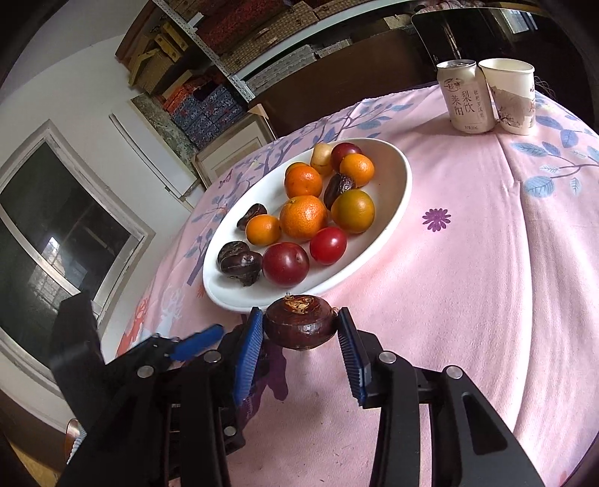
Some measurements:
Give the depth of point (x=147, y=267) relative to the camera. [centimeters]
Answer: Around 112.2 centimeters.
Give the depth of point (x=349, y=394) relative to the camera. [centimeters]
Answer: Around 12.6 centimeters.
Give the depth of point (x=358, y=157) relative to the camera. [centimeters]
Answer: Around 21.9 centimeters.
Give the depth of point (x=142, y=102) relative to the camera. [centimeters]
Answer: Around 102.8 centimeters.
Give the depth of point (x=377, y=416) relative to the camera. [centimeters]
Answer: Around 10.7 centimeters.
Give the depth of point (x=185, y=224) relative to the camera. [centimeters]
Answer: Around 53.6 centimeters.
